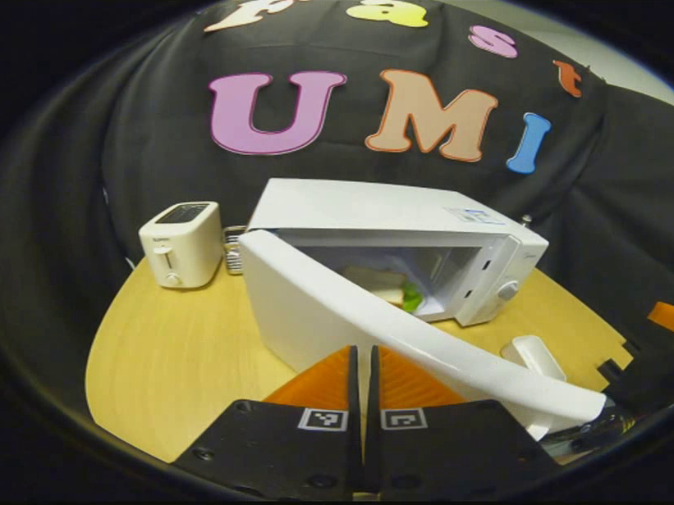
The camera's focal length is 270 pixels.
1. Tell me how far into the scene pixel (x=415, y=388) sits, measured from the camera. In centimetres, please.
About 9.2 centimetres.
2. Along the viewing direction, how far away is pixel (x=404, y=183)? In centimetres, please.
About 63.3 centimetres.
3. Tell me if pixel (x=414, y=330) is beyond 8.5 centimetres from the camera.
Yep.
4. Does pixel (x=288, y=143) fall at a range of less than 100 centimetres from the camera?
Yep.
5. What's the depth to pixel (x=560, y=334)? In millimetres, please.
About 391 millimetres.
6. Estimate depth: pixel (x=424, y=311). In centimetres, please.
About 42.4 centimetres.
